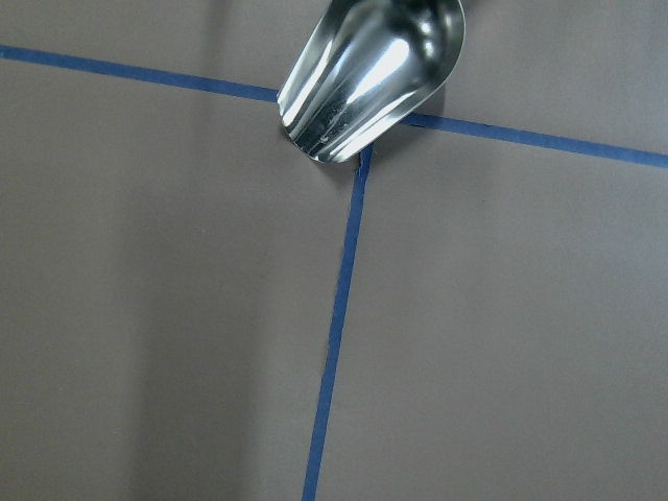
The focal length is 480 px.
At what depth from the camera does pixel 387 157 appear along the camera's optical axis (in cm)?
37.2

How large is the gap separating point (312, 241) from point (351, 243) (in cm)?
3.0

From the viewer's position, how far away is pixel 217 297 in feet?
1.22

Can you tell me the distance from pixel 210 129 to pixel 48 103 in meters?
0.12

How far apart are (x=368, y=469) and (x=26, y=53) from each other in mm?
414

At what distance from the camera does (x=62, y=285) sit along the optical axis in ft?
1.21

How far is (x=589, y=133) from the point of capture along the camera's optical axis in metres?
0.37

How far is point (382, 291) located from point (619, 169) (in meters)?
0.21

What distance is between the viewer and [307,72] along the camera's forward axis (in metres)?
0.35

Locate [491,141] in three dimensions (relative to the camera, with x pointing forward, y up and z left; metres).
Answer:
(0.373, 0.083, -0.120)

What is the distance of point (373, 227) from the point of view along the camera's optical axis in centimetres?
37.2

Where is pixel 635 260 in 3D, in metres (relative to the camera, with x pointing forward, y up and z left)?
(0.375, -0.009, -0.233)

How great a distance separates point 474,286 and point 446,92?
0.497ft

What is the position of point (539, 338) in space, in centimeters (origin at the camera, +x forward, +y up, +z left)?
(37.4, -7.0, -15.8)

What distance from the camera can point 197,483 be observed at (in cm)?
37.1

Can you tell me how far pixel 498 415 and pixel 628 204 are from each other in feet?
0.64

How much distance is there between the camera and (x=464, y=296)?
37.3 cm

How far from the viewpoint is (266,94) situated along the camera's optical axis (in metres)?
0.37
